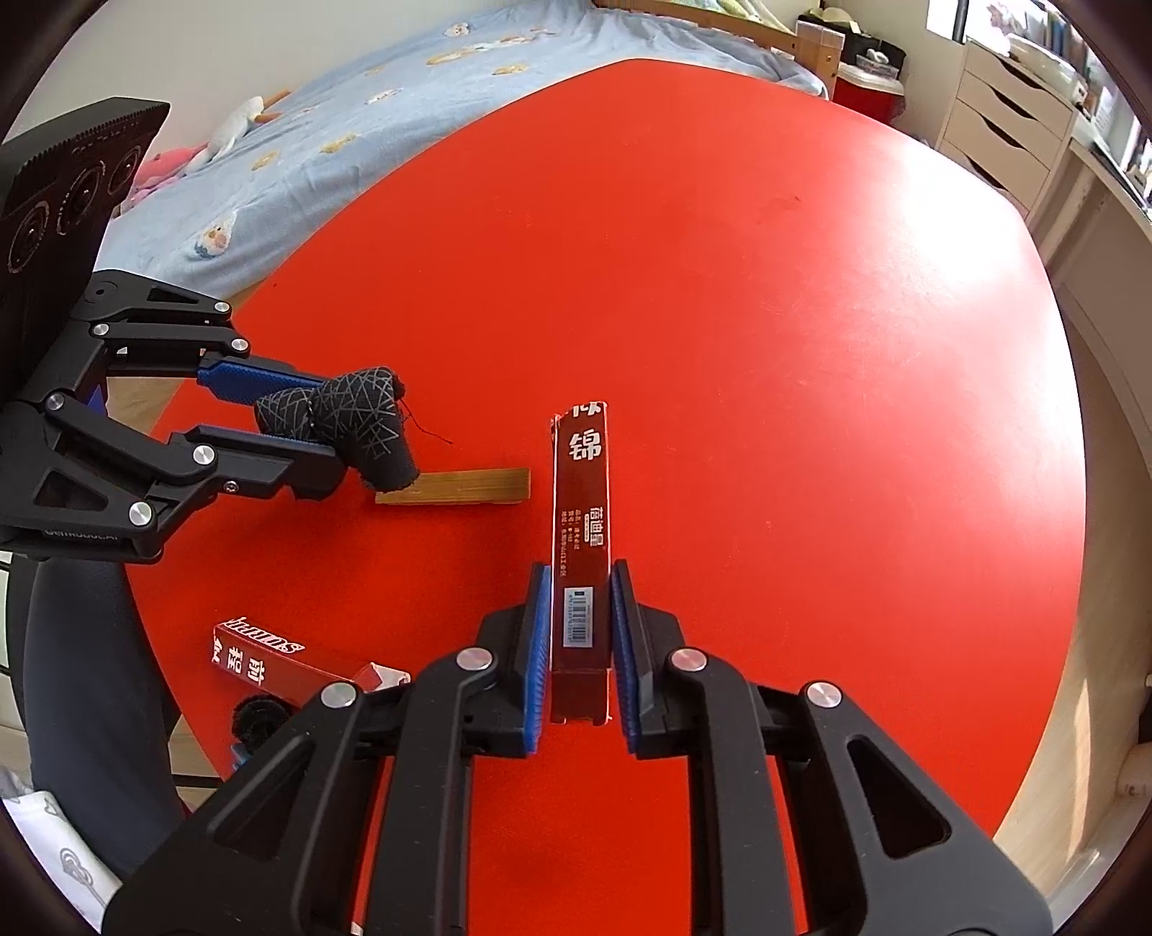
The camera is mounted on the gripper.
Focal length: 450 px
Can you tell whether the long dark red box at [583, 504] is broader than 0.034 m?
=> no
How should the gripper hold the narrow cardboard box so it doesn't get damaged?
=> Gently by its sides, without crushing it.
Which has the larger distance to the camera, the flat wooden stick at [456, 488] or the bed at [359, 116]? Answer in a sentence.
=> The bed is farther.
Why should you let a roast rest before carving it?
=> Resting helps the meat keep more of its juices when you cut it.
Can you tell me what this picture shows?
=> A black gripper with blue pads is at a long, narrow red box on a shiny red table, with another gripper at the left and a bed in the background.
